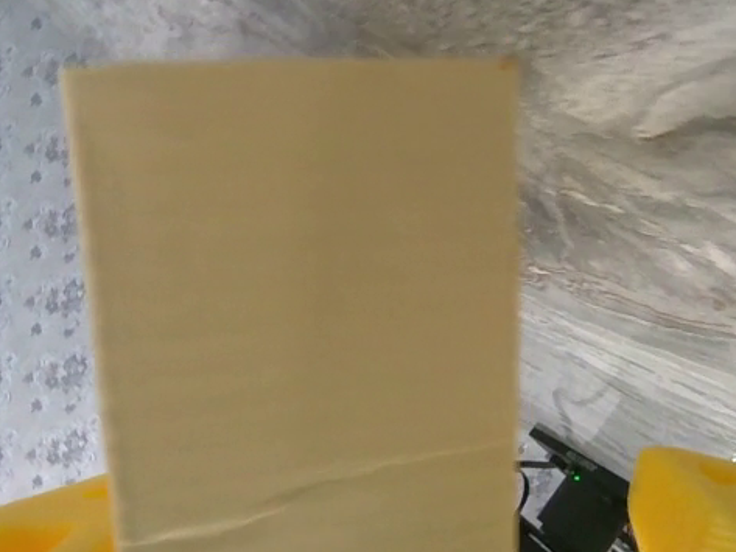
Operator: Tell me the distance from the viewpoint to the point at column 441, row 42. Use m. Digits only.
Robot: 0.120
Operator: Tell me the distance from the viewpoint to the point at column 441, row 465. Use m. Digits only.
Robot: 0.065
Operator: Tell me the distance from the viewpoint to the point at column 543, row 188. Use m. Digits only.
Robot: 0.142
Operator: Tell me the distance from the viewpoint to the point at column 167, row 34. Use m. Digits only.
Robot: 0.301
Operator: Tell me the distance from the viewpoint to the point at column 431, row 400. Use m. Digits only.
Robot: 0.063
